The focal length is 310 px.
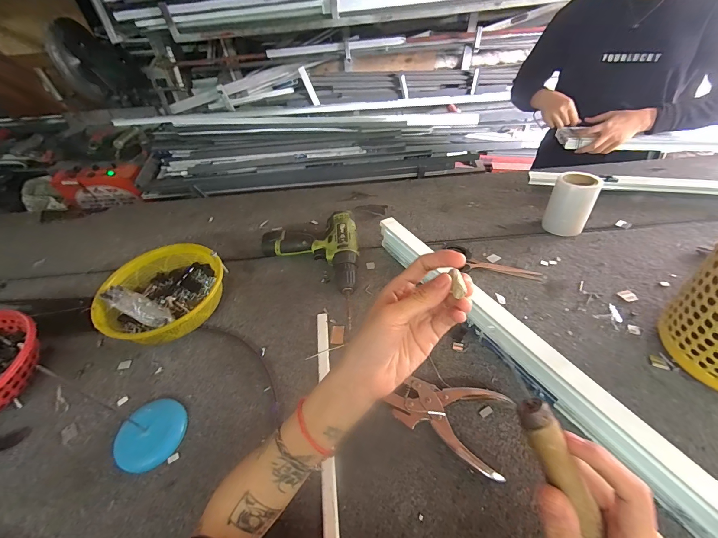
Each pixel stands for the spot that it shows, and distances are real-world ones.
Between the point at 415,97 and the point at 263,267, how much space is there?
1.51 meters

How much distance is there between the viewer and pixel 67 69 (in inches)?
59.45

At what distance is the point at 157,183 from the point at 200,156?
0.25m

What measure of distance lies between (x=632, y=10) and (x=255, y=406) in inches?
47.10

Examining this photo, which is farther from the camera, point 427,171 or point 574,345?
point 427,171

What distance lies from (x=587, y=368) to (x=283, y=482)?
0.42 m

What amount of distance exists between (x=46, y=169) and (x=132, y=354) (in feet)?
6.54

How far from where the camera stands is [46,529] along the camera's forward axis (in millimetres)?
343

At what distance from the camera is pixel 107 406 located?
0.43 metres

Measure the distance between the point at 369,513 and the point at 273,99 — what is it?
194.5cm

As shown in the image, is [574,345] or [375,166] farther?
[375,166]

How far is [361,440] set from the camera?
0.39 meters

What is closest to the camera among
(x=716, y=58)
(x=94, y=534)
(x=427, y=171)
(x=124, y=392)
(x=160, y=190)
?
(x=94, y=534)

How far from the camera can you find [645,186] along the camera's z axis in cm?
65.3

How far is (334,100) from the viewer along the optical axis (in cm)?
175.9

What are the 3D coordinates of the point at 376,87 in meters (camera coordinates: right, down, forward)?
(0.097, -0.984, 1.689)

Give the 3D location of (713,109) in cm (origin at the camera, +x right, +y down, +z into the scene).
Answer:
(91.5, -41.2, 80.5)

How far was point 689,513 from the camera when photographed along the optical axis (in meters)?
0.31

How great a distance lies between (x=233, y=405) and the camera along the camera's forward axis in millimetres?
432

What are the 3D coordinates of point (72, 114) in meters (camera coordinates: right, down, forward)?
(-1.484, -0.802, 1.615)

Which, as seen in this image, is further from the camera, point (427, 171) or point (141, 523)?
point (427, 171)

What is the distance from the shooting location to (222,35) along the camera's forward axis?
1.28m

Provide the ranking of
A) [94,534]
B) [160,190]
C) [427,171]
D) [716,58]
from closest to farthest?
[94,534]
[716,58]
[427,171]
[160,190]
